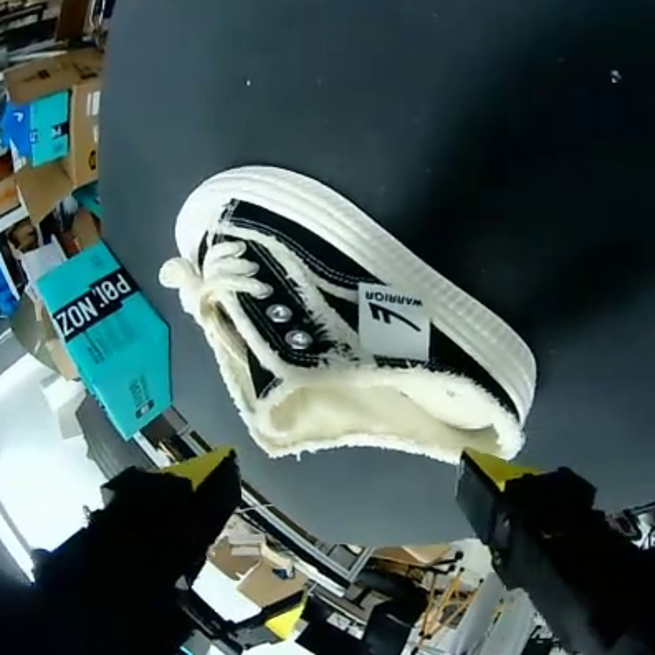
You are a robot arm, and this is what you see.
Q: Looking at this photo, what's the depth of the white label at (392, 318)? [cm]
A: 15.9
Q: Ignore everything else; how wide is the white label at (392, 318)? [cm]
A: 3.4
